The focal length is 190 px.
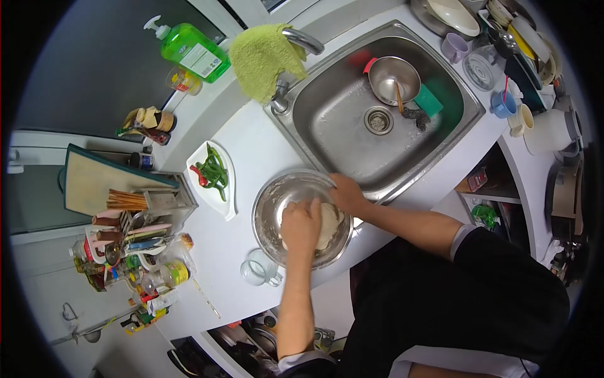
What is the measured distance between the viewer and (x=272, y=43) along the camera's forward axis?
216 mm

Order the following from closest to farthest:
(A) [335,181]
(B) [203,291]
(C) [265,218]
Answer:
(A) [335,181], (C) [265,218], (B) [203,291]

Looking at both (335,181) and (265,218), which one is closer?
(335,181)

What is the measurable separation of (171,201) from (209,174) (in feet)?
0.536

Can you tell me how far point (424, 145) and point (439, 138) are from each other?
7.5cm

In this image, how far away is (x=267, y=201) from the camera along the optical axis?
0.512 m

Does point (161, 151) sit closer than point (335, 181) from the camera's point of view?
No

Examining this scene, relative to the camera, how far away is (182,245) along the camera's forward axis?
0.632 metres

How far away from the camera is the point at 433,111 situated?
0.587 meters

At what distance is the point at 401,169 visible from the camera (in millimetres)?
645

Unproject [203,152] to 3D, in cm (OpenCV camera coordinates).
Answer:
(-33.4, -12.8, 57.6)

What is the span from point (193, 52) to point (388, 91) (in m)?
0.681

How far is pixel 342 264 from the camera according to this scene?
0.516 m

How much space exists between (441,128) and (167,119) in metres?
0.961

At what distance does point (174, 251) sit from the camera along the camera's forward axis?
622mm

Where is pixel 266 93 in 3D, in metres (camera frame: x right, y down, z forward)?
(-0.085, -0.222, 0.398)

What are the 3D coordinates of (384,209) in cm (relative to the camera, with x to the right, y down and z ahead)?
(15.4, 3.5, 34.7)

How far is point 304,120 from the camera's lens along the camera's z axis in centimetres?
64.5

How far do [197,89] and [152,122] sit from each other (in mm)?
172

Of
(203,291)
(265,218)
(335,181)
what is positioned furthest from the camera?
(203,291)

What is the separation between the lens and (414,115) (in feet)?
1.885

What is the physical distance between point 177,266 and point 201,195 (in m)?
0.313
